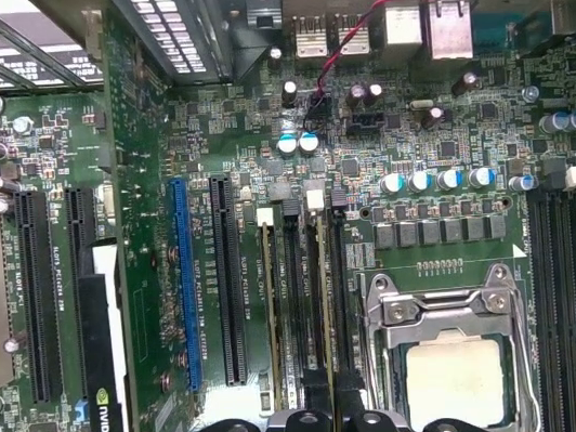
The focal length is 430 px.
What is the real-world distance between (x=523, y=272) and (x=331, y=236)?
9.3cm

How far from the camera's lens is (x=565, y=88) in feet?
0.647

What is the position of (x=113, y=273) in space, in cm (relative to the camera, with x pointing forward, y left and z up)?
(12.3, 5.0, -1.6)

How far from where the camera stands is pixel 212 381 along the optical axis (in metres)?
0.192

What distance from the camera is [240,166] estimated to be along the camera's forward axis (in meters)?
0.194

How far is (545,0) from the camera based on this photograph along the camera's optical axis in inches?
6.87

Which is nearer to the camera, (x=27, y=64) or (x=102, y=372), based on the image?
(x=102, y=372)

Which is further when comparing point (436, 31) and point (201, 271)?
point (201, 271)

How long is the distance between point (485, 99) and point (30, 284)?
0.718 ft

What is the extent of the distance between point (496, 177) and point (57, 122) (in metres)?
0.200

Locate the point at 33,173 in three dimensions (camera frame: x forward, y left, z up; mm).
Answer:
(191, 111, 18)

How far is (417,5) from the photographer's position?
0.167 meters

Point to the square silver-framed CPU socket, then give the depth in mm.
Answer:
(453, 349), 186 mm

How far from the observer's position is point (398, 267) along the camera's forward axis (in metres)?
0.194

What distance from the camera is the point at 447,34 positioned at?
0.167 metres

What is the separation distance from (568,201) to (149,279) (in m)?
0.184

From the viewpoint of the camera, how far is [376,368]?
0.623 feet

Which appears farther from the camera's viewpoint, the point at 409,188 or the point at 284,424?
the point at 409,188
